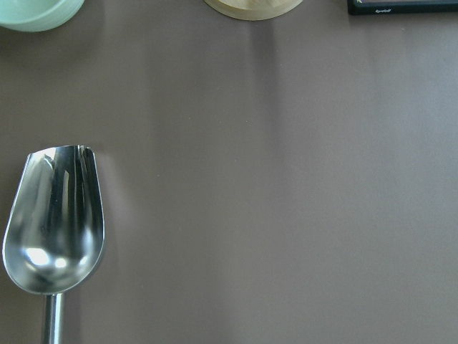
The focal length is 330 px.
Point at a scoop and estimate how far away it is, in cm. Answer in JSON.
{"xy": [54, 236], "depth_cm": 32.9}
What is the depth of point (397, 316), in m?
0.331
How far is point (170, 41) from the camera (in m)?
0.358
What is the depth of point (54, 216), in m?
0.333
